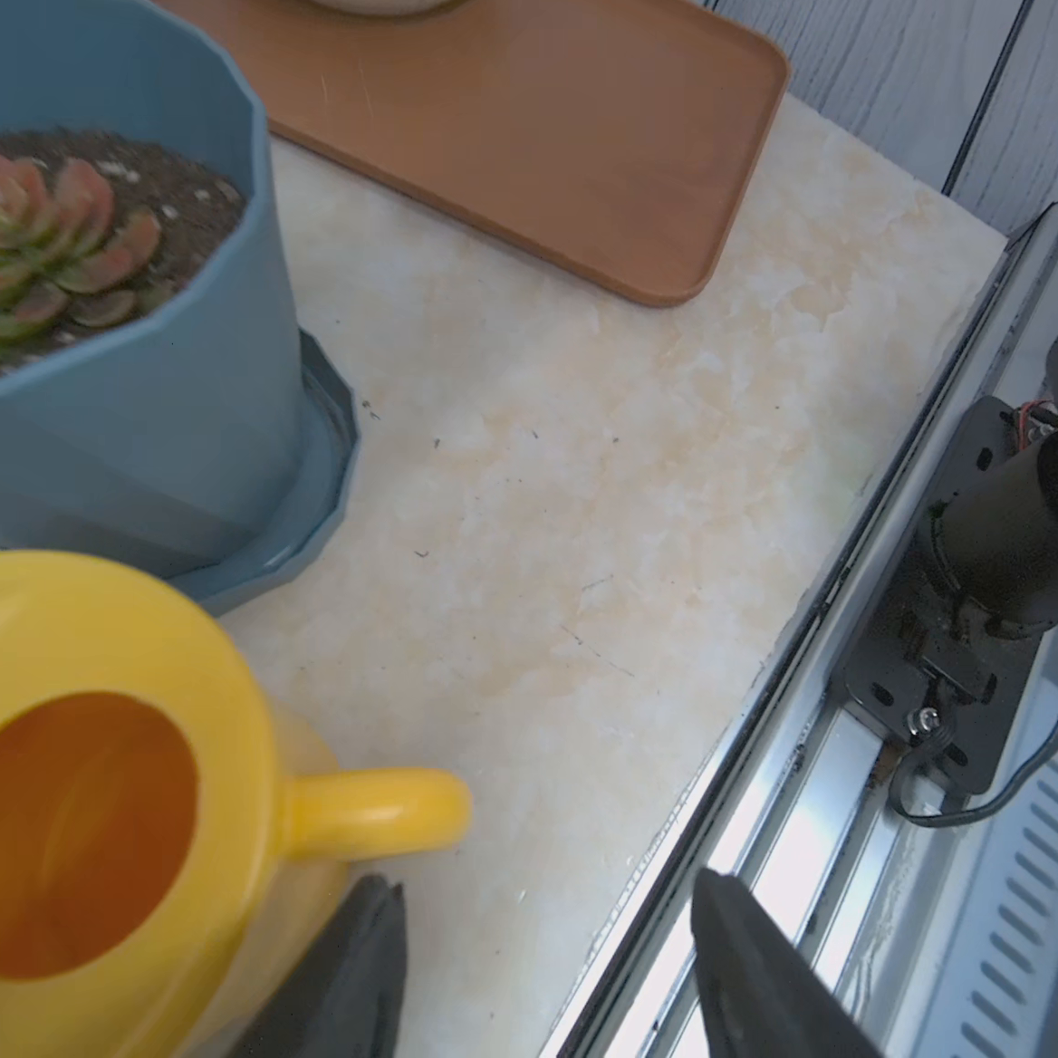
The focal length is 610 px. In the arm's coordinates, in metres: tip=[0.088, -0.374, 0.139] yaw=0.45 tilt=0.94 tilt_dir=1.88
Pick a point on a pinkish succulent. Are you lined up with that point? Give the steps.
Pinkish succulent: pixel (5, 245)
Going straight down, the gripper lands at: (461, 881)
Gap right in the image: about -0.128 m
Gap up in the image: about 0.133 m
Image right, in the arm's axes = (cos(yaw), sin(yaw)) = (cos(0.45), sin(0.45)) = (0.900, 0.435)
Image up, in the arm's axes = (-sin(yaw), cos(yaw)) = (-0.435, 0.900)
Move = gap right * image right + gap up * image up = -0.128 * (0.900, 0.435) + 0.133 * (-0.435, 0.900) = (-0.173, 0.064) m
Goal = tip + move = (0.088, -0.374) + (-0.173, 0.064) = (-0.085, -0.310) m
Distance to move = sqrt((-0.173)^2 + 0.064^2) = 0.184 m
Lined up (within 0.02 m)? 0.184 >= 0.02, so no
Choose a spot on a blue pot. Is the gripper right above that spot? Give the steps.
Blue pot: pixel (126, 452)
Going straight down, the gripper lands at: (461, 881)
Gap right in the image: about -0.093 m
Gap up in the image: about 0.087 m
Image right, in the arm's axes = (cos(yaw), sin(yaw)) = (cos(0.45), sin(0.45)) = (0.900, 0.435)
Image up, in the arm's axes = (-sin(yaw), cos(yaw)) = (-0.435, 0.900)
Move = gap right * image right + gap up * image up = -0.093 * (0.900, 0.435) + 0.087 * (-0.435, 0.900) = (-0.122, 0.038) m
Goal = tip + move = (0.088, -0.374) + (-0.122, 0.038) = (-0.034, -0.336) m
Distance to move = sqrt((-0.122)^2 + 0.038^2) = 0.128 m
Lined up (within 0.02 m)? 0.128 >= 0.02, so no
